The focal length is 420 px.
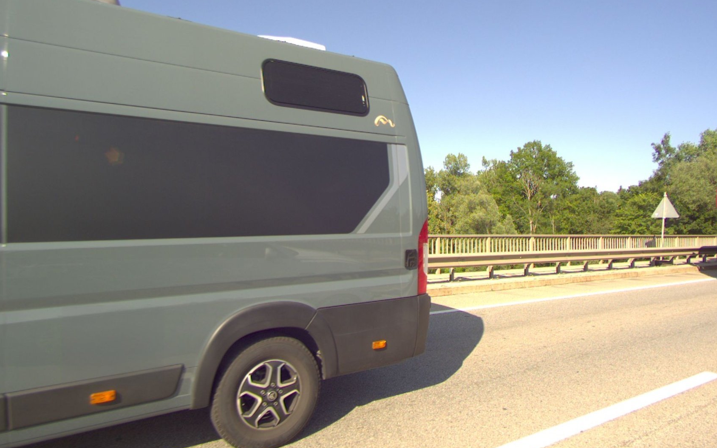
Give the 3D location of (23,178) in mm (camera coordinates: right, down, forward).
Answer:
(-1663, -215, 2037)

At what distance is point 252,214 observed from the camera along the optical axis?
2.57 m

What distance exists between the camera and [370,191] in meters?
3.15

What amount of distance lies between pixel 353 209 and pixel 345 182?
20 centimetres

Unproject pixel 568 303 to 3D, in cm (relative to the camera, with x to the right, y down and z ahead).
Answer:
(388, 142, 785)

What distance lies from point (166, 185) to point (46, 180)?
0.56 meters

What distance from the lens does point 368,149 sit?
306cm

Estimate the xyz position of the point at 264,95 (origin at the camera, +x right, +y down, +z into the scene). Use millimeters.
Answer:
(-616, -812, 2737)

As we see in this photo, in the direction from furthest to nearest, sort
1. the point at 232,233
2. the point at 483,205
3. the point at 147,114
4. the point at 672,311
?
1. the point at 483,205
2. the point at 672,311
3. the point at 232,233
4. the point at 147,114

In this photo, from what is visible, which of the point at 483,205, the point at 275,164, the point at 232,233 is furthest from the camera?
the point at 483,205

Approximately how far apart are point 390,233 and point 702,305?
788cm

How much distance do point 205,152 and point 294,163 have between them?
0.58 m

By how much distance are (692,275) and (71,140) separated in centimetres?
1534

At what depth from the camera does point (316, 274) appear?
2819 mm

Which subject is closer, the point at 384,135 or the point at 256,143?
the point at 256,143

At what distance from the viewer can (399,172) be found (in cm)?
337

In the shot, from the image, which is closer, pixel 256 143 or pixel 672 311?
pixel 256 143

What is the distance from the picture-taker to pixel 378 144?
3120mm

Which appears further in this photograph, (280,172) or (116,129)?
(280,172)

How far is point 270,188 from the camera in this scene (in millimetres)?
2641

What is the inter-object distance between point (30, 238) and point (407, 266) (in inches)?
92.5

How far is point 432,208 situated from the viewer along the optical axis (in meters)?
3.43

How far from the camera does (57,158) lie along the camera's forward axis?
2.11 metres
